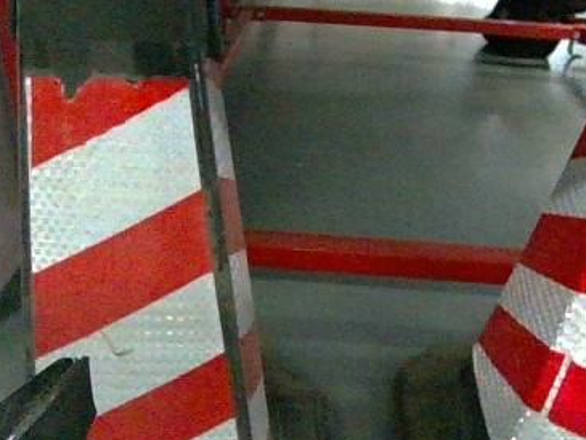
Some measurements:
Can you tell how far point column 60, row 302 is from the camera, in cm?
43.8 cm
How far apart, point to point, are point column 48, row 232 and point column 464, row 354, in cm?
61.9 cm
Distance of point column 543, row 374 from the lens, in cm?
57.7 cm
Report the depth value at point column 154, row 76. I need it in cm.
38.3 cm
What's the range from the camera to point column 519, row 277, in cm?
66.8 cm
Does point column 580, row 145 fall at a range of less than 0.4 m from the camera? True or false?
false
